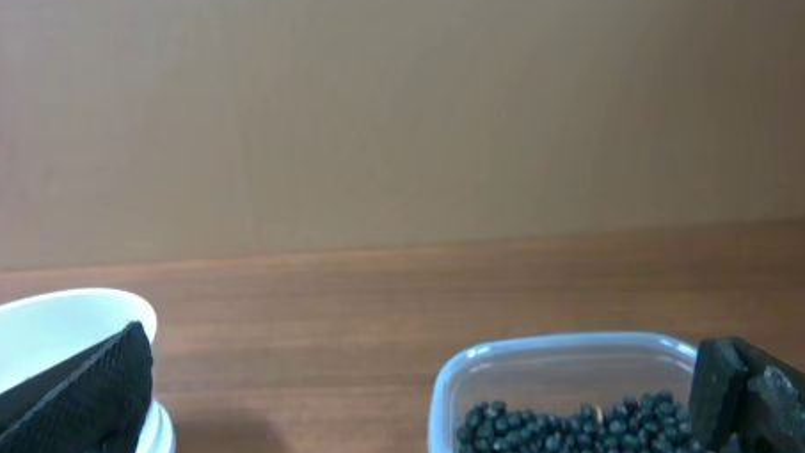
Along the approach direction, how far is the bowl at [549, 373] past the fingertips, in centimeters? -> Roughly 19.2 centimeters.
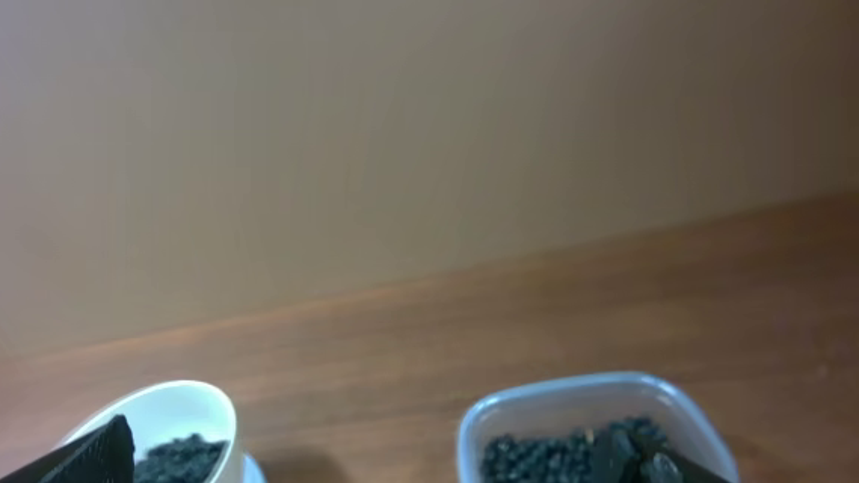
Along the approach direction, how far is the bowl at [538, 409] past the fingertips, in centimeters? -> Roughly 22.2 centimeters.
